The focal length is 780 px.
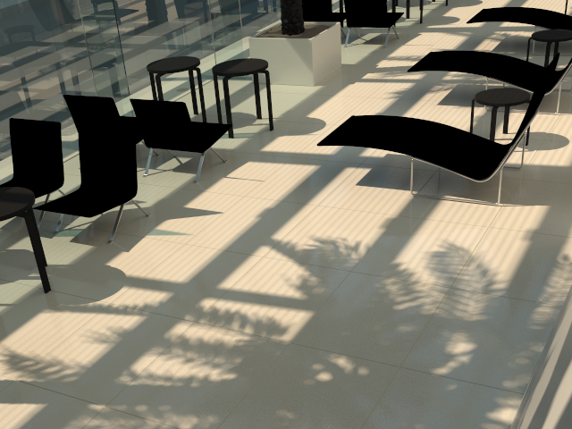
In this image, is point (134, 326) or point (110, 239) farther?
point (110, 239)

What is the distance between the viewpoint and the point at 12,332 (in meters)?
5.96

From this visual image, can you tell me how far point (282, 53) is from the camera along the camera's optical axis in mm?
11550

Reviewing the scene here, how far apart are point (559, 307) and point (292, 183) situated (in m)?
3.32

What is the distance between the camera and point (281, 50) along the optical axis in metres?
11.5

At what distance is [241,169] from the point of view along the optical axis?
8793 millimetres

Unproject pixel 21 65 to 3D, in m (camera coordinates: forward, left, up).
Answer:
(8.73, 2.91, 1.62)

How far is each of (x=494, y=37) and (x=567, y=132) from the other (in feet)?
15.0

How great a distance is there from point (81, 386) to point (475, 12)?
11.7 metres

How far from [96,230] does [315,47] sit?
5.06 meters

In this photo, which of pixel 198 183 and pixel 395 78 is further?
pixel 395 78

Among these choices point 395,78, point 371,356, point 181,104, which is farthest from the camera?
point 395,78

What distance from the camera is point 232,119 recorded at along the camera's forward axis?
1047 cm

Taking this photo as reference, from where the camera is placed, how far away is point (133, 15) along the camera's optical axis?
34.2 ft

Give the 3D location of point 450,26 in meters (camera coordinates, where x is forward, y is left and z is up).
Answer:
(14.12, -2.77, 3.12)

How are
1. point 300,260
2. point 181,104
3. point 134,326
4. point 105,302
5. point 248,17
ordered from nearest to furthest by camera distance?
point 134,326 < point 105,302 < point 300,260 < point 181,104 < point 248,17

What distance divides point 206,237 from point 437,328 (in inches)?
99.9

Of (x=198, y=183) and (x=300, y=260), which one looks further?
(x=198, y=183)

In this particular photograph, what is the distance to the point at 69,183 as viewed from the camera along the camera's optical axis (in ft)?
28.9

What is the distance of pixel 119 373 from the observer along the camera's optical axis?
5.35 meters

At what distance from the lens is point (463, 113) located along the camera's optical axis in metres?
9.91

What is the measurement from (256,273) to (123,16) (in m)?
5.07

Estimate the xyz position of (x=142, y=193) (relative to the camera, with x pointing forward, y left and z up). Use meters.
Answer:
(8.38, 1.53, 0.22)
